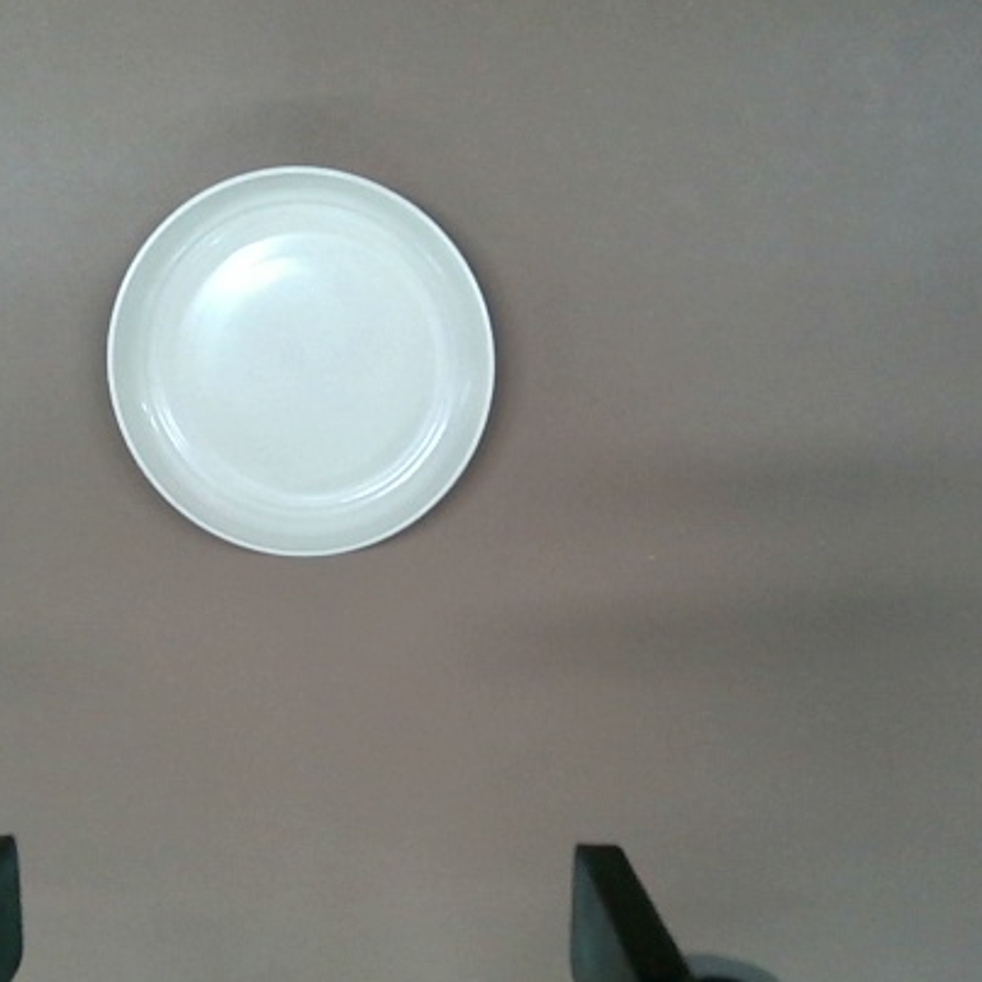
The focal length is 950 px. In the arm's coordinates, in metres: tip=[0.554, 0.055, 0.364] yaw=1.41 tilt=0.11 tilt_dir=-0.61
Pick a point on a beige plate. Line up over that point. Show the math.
Beige plate: pixel (300, 356)
Going straight down, the gripper lands at: (372, 488)
Error right in the image ~ -0.037 m
Error up in the image ~ 0.070 m
Image right, in the arm's axes = (cos(yaw), sin(yaw)) = (cos(1.41), sin(1.41)) = (0.160, 0.987)
Image up, in the arm's axes = (-sin(yaw), cos(yaw)) = (-0.987, 0.160)
Move = error right * image right + error up * image up = -0.037 * (0.160, 0.987) + 0.070 * (-0.987, 0.160) = (-0.075, -0.025) m
Goal = tip + move = (0.554, 0.055) + (-0.075, -0.025) = (0.479, 0.030) m
Distance to move = sqrt((-0.075)**2 + (-0.025)**2) = 0.079 m
Already lined up (within 0.02 m)? 0.079 >= 0.02, so no
